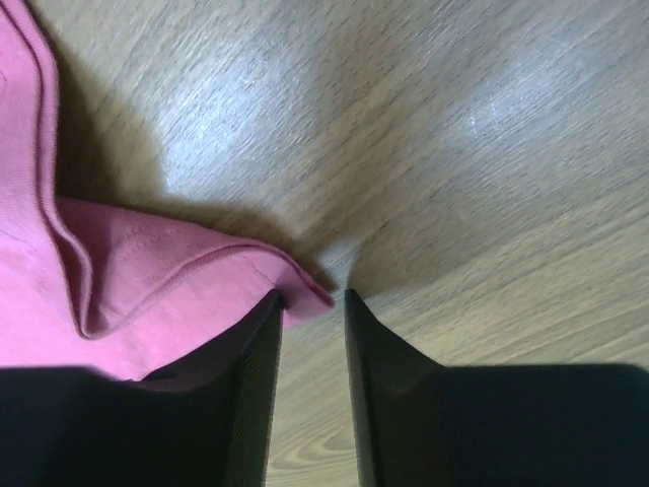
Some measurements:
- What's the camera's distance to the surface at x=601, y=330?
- It's about 14.6 cm away.
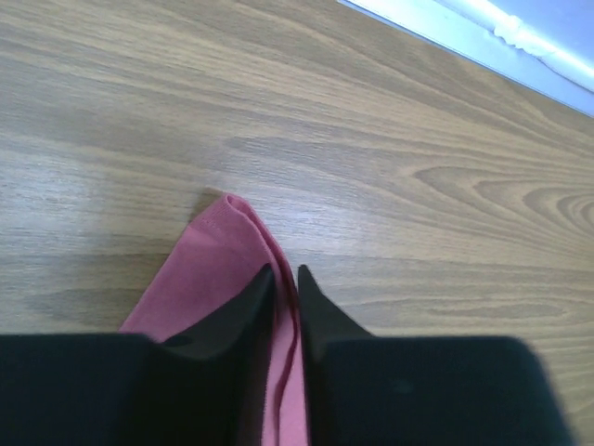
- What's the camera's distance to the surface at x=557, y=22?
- It's about 19.2 cm away.
